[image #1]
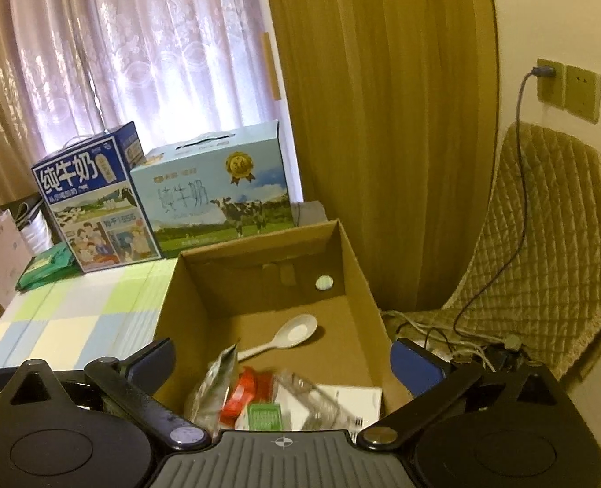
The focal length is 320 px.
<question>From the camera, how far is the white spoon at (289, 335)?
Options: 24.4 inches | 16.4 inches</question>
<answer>16.4 inches</answer>
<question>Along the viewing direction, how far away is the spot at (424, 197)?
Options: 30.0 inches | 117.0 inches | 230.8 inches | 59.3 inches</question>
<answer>30.0 inches</answer>
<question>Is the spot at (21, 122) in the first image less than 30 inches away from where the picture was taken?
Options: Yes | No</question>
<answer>No</answer>
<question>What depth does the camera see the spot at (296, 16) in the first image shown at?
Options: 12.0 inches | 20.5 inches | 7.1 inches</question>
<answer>20.5 inches</answer>
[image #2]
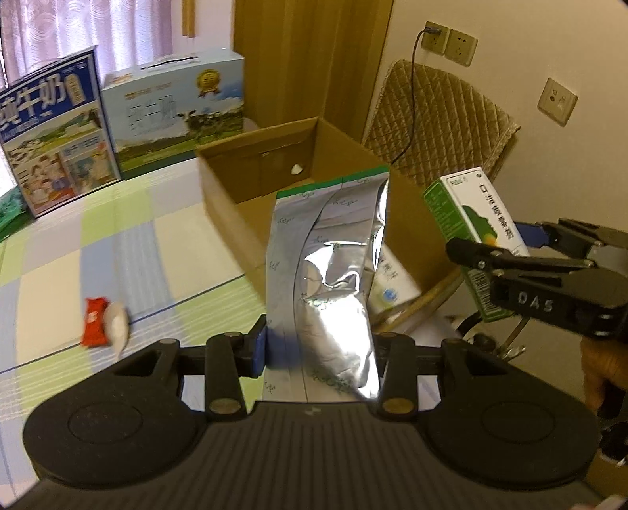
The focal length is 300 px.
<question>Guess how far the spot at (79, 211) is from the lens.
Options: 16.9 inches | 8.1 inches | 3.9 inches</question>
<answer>16.9 inches</answer>
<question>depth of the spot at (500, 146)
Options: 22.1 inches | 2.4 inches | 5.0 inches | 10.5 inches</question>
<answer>22.1 inches</answer>
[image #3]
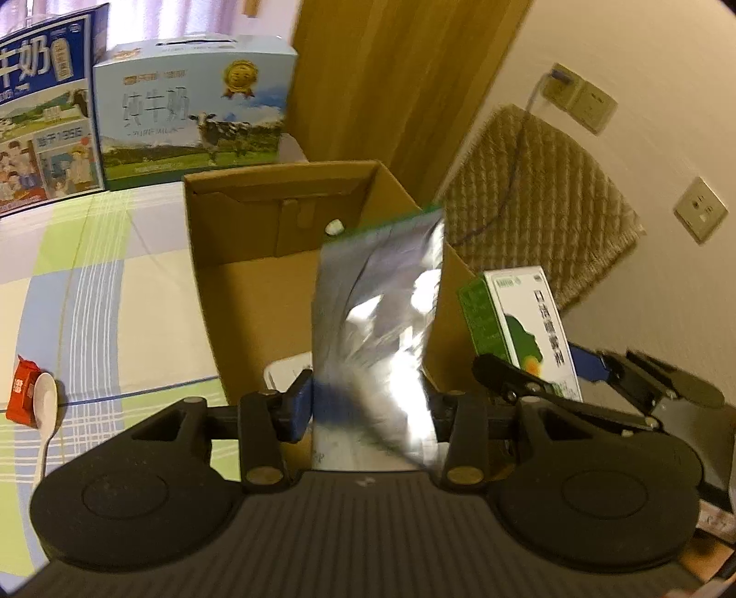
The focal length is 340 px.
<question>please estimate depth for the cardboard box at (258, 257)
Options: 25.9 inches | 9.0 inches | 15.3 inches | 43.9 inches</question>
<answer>15.3 inches</answer>
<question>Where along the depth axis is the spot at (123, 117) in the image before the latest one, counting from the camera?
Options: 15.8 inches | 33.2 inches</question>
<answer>15.8 inches</answer>
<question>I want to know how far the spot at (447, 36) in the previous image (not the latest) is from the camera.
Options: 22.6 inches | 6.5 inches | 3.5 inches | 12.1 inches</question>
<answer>22.6 inches</answer>
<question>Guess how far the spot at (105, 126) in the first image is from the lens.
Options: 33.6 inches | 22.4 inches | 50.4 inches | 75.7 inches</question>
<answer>50.4 inches</answer>
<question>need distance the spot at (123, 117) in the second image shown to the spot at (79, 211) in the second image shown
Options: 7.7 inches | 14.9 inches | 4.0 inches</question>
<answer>7.7 inches</answer>
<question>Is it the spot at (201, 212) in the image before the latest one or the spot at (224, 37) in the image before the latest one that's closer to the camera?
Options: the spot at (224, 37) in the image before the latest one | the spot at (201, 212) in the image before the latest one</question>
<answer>the spot at (201, 212) in the image before the latest one</answer>
